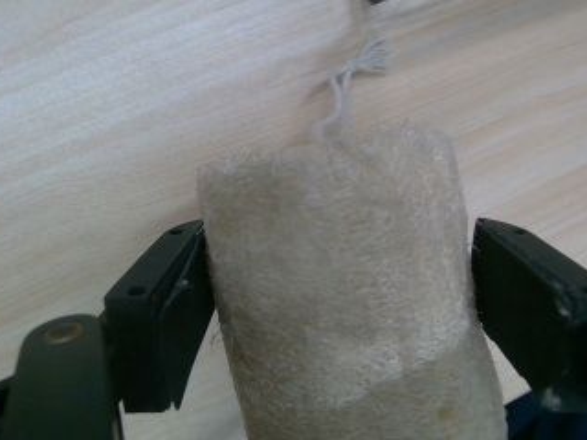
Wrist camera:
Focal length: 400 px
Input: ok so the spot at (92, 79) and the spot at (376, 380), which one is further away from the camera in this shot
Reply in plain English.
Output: Of the spot at (92, 79) and the spot at (376, 380), the one farther from the camera is the spot at (92, 79).
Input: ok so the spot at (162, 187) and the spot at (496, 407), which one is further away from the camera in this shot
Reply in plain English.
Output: Of the spot at (162, 187) and the spot at (496, 407), the one farther from the camera is the spot at (162, 187).
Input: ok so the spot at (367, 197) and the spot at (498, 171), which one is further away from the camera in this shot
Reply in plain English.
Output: Of the spot at (367, 197) and the spot at (498, 171), the one farther from the camera is the spot at (498, 171).
